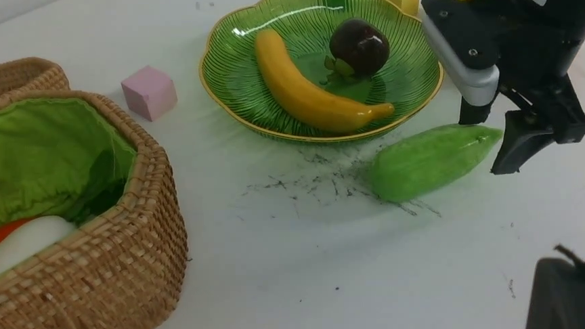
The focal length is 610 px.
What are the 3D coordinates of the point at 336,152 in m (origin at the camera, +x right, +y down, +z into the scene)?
(0.042, -0.011, 0.575)

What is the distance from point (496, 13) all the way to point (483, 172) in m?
0.182

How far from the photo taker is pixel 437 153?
1.664 ft

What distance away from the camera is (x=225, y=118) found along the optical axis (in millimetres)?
612

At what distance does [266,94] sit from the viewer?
632mm

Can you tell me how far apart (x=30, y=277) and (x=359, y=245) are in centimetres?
25.9

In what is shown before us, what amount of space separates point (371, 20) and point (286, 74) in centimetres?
14.3

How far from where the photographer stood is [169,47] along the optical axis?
69.1cm

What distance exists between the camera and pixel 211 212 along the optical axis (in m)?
0.543

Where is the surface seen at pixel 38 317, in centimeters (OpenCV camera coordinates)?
(-14.3, 8.6, 36.2)

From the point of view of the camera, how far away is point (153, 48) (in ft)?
2.270

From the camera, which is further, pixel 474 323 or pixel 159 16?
pixel 159 16

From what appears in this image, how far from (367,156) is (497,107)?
14.6 centimetres

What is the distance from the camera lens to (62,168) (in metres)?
0.510

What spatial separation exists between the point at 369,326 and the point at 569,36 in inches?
10.08

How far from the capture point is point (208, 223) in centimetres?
53.5

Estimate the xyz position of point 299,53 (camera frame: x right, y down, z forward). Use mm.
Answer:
(8, -121, 661)

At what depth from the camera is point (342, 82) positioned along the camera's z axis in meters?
0.625

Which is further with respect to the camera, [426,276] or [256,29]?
[256,29]

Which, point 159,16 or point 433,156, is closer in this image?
point 433,156

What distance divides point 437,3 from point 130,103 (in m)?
0.320
